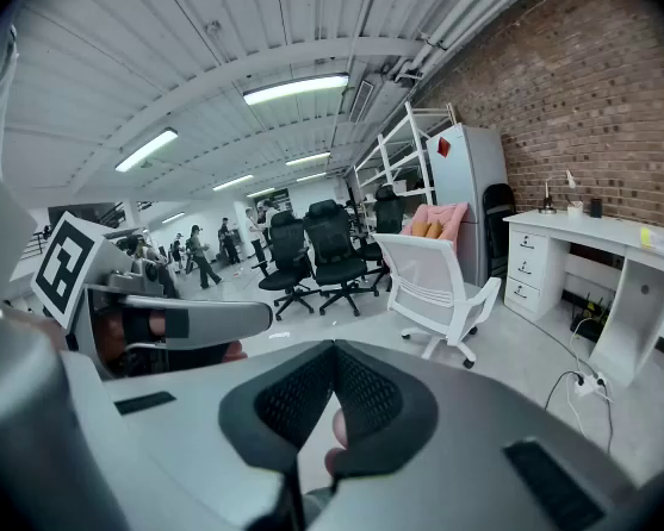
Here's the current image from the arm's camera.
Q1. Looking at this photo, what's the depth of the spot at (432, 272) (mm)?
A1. 731 millimetres.

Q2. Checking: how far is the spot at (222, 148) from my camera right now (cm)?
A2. 294.4 centimetres.

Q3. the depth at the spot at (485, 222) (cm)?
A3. 123.1 centimetres.

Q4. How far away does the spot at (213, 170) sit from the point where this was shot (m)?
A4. 3.881 metres.

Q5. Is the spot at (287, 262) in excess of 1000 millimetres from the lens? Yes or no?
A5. Yes.

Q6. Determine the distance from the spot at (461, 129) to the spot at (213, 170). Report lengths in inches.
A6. 205.7 inches.

